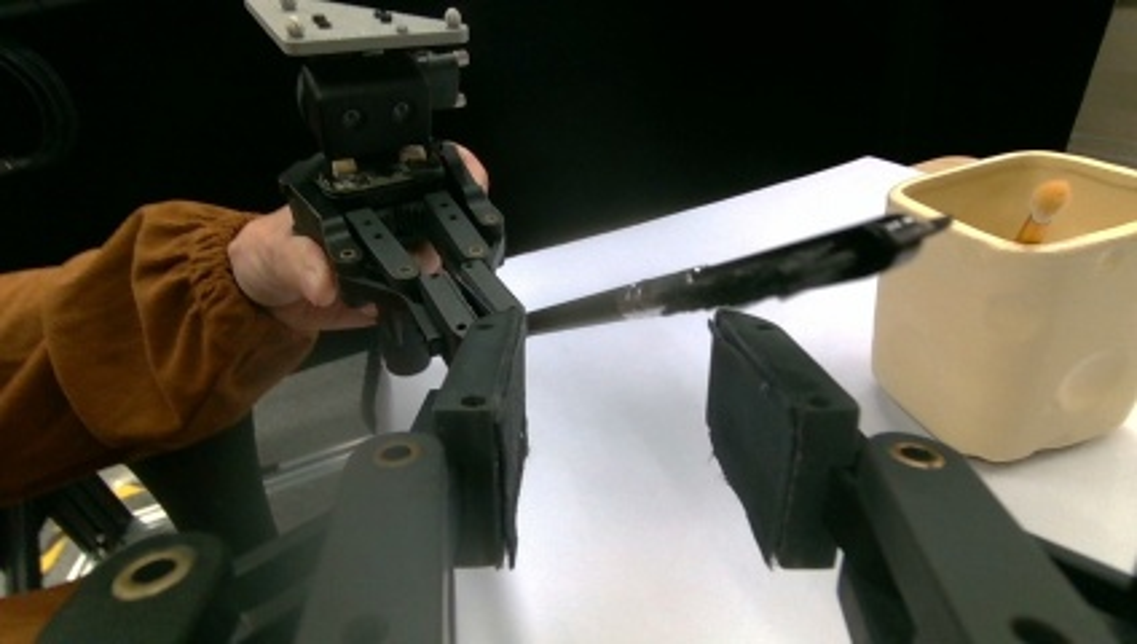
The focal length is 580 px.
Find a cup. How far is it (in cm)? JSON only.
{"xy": [1004, 326], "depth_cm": 21.6}
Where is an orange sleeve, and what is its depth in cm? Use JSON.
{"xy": [143, 355], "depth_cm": 28.6}
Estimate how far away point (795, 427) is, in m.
0.07
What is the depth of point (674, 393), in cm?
33.9
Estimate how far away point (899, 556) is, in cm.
5.7
